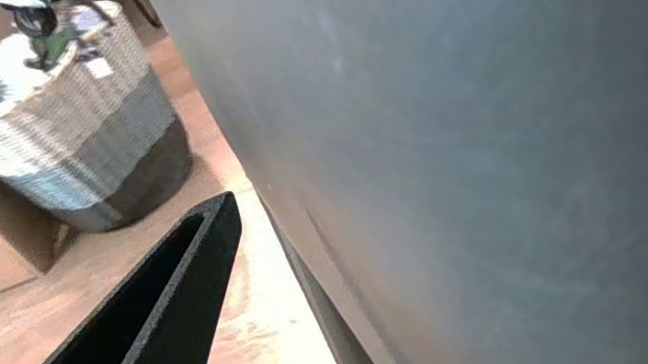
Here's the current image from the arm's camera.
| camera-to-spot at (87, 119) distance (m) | 1.27 |
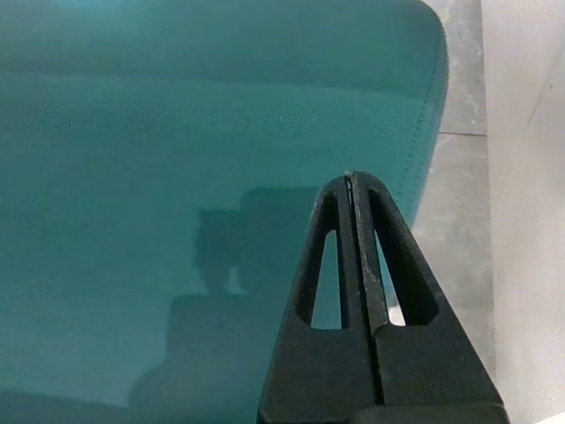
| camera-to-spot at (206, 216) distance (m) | 0.24 |
